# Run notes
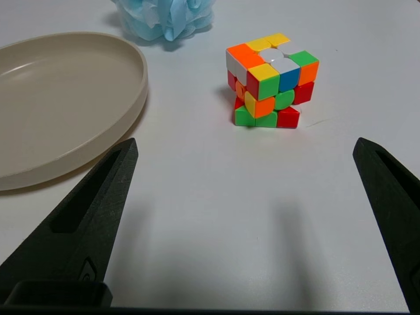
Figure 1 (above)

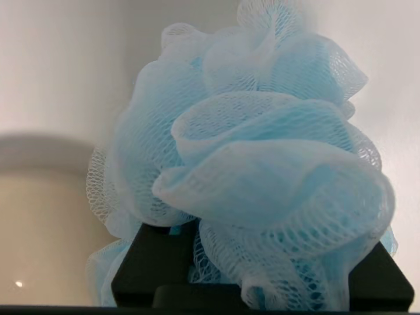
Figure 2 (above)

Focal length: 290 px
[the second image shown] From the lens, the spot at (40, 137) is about 19.9 cm away.
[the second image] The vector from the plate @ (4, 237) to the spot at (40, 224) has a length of 3.4 cm.
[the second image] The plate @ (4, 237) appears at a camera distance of 23.1 cm.
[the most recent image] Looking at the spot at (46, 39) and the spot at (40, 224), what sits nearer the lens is the spot at (46, 39).
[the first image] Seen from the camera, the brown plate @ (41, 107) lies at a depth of 29.4 cm.
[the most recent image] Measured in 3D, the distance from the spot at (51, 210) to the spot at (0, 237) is 5.3 cm.
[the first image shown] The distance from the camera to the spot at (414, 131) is 24.6 cm.
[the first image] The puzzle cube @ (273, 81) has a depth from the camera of 21.9 cm.
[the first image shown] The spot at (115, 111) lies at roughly 28.0 cm from the camera.
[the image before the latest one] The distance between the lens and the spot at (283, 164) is 23.0 cm.
